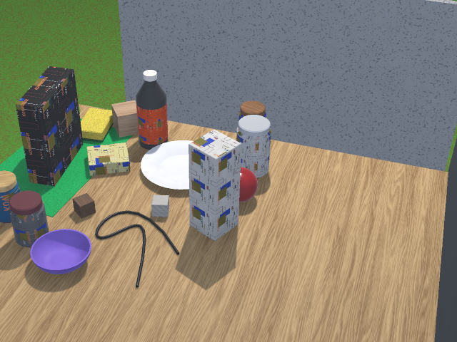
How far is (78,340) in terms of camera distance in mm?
1202

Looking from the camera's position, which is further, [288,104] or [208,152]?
[288,104]

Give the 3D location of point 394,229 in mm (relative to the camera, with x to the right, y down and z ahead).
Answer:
(340, 121, 1447)

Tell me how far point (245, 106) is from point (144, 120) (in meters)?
0.231

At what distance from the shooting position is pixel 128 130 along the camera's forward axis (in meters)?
1.688

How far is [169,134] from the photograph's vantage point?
1.709 metres

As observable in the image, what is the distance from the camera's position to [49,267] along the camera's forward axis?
133.4cm

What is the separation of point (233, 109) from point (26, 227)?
87.7cm

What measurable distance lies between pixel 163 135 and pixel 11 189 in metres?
0.389

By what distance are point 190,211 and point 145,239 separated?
10.6cm

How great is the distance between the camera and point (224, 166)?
51.83 inches

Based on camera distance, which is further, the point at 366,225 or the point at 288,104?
the point at 288,104

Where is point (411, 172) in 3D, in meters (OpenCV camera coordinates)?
(0.416, 0.004, 1.605)

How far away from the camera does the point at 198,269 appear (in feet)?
4.407

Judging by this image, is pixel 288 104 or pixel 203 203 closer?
pixel 203 203

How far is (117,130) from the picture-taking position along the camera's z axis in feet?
5.566

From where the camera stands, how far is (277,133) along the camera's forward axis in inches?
81.66

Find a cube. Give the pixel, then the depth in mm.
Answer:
[125, 118], 1666 mm

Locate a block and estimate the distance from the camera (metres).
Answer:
[83,205], 1.438 metres
